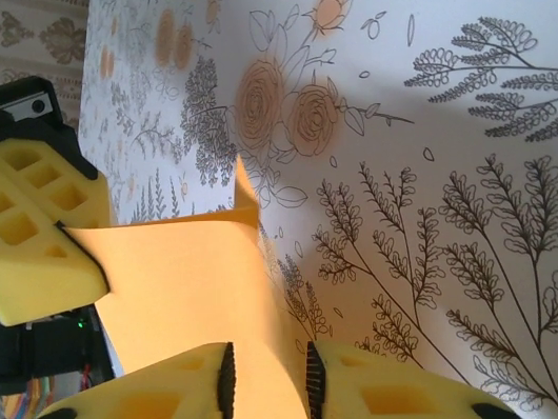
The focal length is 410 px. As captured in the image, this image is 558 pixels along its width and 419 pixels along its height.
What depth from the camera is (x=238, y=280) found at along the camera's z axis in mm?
95

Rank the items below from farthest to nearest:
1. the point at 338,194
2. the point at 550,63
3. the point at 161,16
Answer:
1. the point at 161,16
2. the point at 338,194
3. the point at 550,63

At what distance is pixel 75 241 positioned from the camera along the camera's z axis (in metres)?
0.13

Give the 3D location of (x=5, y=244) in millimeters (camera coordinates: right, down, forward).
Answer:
(-82, 11, 119)

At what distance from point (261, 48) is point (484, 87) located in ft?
0.35

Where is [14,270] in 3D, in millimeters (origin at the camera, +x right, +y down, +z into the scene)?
(-78, 18, 118)

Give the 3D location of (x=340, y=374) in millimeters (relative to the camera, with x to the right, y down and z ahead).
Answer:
(11, 29, 74)

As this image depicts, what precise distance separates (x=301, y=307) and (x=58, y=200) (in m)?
0.10

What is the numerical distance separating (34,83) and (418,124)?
0.16 meters

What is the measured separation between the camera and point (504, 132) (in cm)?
9.4

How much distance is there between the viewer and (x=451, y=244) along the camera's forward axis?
10.5cm

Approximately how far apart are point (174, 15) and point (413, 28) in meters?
0.21

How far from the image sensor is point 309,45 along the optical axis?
15.3cm

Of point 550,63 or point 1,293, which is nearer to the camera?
point 550,63

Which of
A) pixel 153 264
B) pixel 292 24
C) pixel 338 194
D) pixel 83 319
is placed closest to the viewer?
pixel 153 264

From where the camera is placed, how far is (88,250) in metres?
0.13

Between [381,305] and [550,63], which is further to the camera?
[381,305]

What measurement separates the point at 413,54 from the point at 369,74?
17 millimetres

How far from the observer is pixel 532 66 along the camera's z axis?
0.09 m

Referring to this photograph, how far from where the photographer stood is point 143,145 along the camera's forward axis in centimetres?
32.7

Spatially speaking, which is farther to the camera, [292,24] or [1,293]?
[292,24]

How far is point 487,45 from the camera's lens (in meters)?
0.10

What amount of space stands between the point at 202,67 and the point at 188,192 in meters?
0.07
